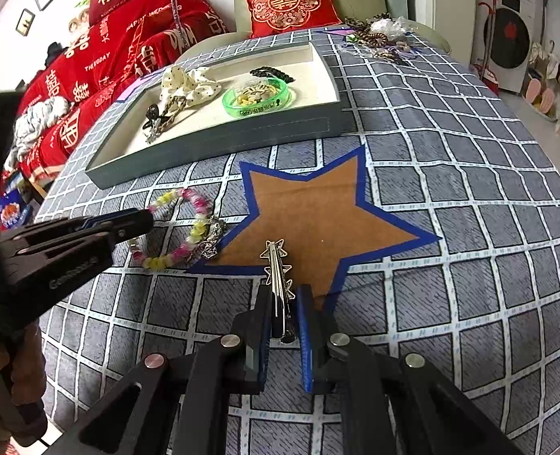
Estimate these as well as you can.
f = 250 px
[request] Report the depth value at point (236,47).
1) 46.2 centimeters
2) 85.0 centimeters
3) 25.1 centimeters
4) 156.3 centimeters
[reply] 1) 46.2 centimeters
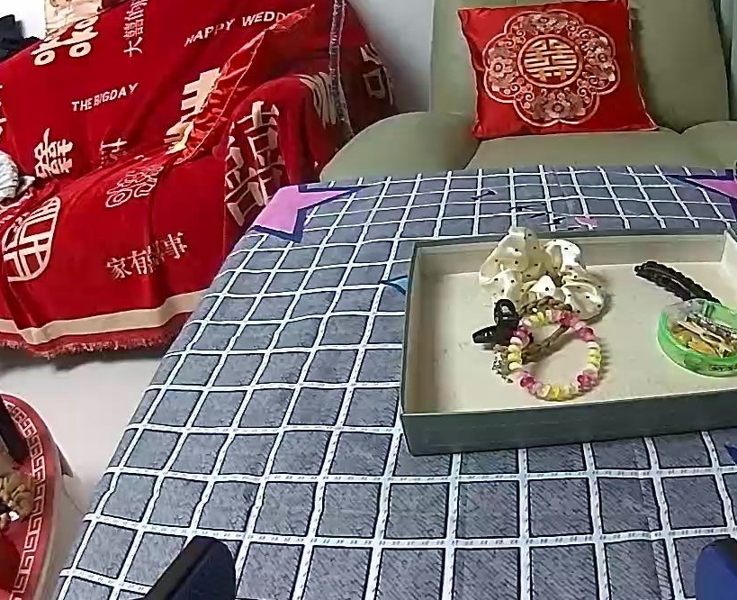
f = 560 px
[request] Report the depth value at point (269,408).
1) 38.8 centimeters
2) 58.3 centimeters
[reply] 1) 38.8 centimeters
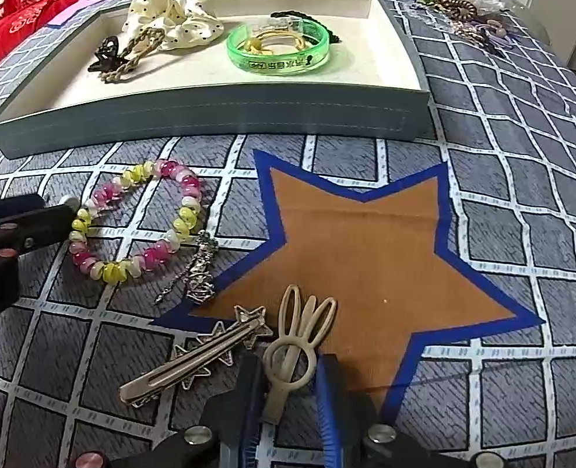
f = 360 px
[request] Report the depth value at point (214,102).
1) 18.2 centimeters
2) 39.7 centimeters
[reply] 1) 18.2 centimeters
